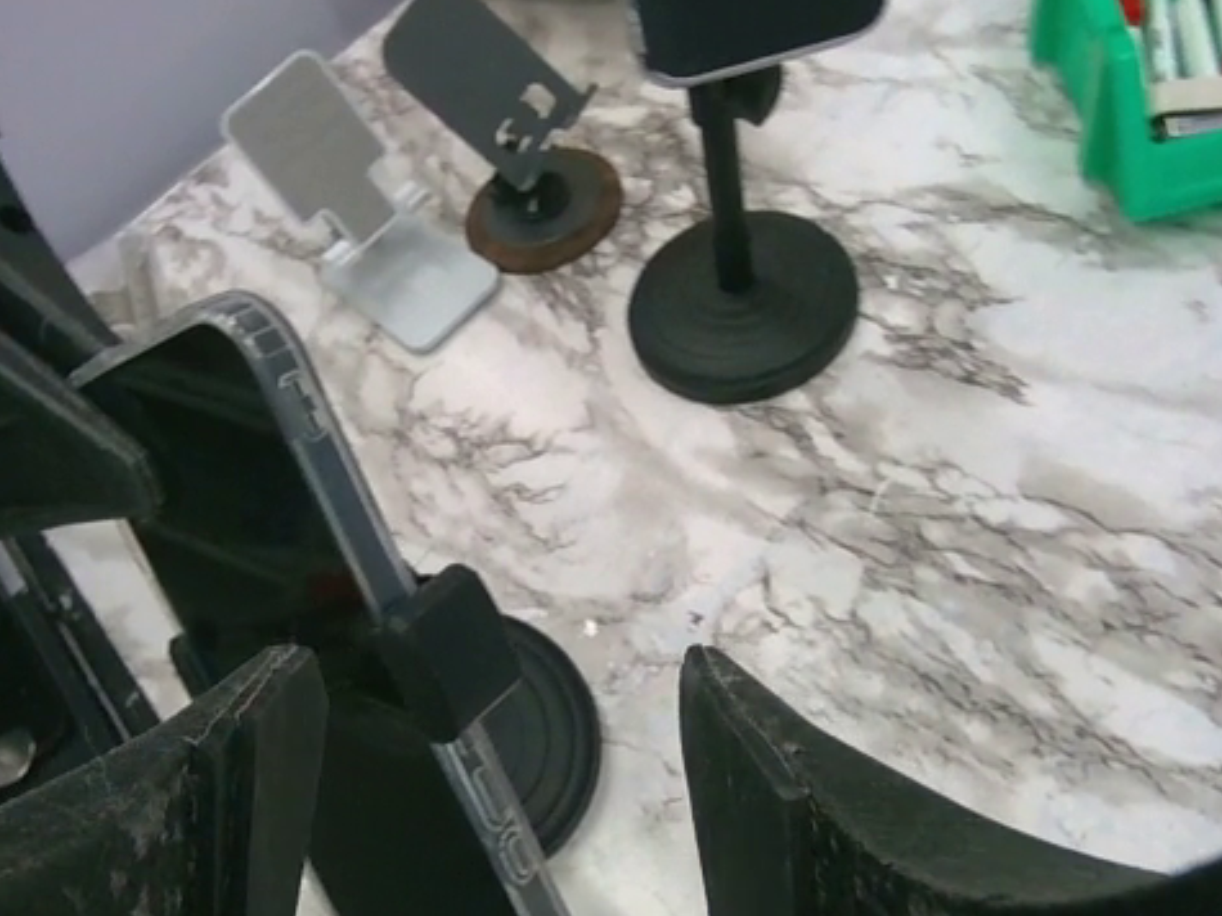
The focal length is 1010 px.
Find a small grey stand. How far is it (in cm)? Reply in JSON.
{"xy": [405, 274], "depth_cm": 58.0}
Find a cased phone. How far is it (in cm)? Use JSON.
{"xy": [428, 863], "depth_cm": 21.8}
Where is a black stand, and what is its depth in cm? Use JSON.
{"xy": [747, 299], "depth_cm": 47.7}
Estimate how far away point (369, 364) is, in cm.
56.4
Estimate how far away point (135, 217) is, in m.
0.761
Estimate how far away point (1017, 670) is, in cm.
37.8
